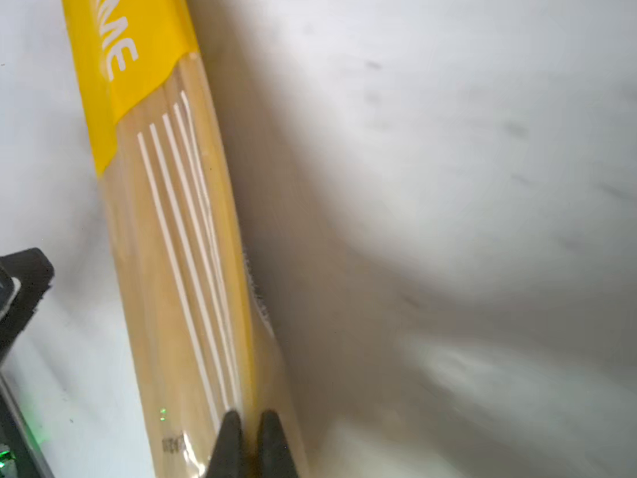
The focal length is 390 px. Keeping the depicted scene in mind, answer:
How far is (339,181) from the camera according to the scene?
11.6 cm

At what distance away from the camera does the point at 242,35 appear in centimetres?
13.1

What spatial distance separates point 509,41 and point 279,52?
0.065 meters

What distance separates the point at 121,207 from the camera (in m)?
0.146

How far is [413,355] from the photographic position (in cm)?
11.2

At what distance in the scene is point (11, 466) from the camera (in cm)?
28.9

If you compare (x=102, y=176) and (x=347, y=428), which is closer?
(x=347, y=428)

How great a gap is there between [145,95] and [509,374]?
134 millimetres

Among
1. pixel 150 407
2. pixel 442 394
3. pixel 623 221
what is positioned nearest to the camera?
pixel 623 221

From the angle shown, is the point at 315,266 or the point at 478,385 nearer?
the point at 478,385

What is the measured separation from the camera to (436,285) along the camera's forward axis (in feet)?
0.346

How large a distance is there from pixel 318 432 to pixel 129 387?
4.79 inches

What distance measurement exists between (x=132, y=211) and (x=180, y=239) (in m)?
0.030

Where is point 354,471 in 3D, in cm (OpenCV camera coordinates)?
(0.9, 6.5, 12.5)

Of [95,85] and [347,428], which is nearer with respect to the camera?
[347,428]

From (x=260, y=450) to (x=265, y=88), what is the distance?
0.100 m

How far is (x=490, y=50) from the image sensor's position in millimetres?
92

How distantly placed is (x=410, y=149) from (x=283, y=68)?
0.163ft

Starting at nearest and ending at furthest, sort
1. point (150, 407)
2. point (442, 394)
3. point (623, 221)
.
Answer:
point (623, 221) < point (442, 394) < point (150, 407)

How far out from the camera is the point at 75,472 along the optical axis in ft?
0.815

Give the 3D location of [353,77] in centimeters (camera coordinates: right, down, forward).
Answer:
(0.9, -4.3, 11.0)

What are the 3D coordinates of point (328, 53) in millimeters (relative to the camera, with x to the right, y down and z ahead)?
(2, -52, 114)

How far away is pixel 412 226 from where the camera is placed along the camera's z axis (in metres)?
0.106
